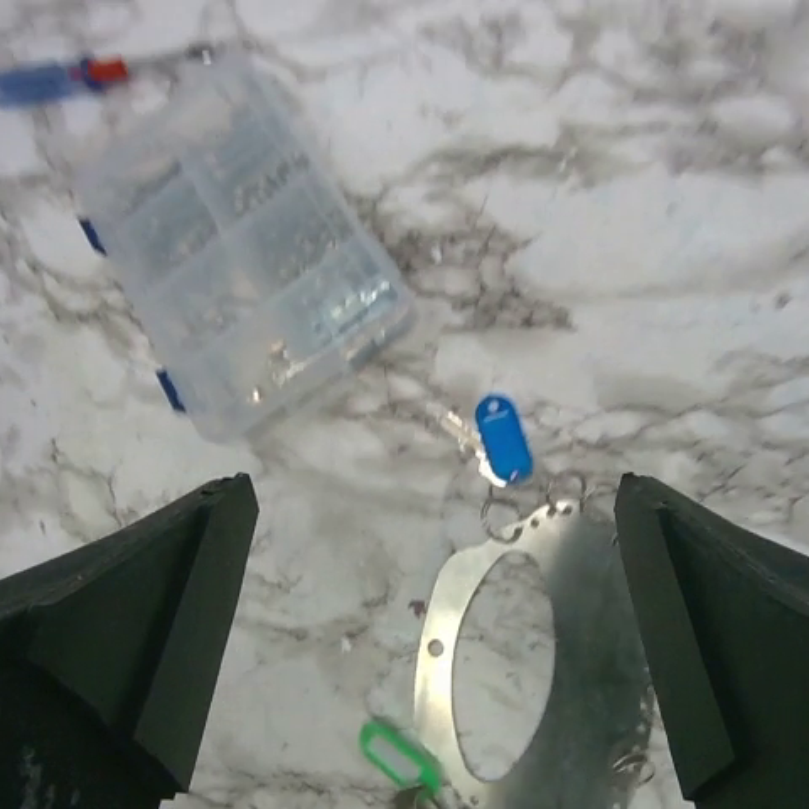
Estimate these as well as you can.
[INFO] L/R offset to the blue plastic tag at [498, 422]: 1.1 inches to the right
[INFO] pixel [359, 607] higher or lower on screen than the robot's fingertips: Lower
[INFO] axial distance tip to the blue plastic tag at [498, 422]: 5.6 inches
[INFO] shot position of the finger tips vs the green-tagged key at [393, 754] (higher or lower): Higher
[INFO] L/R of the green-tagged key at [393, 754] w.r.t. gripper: Left
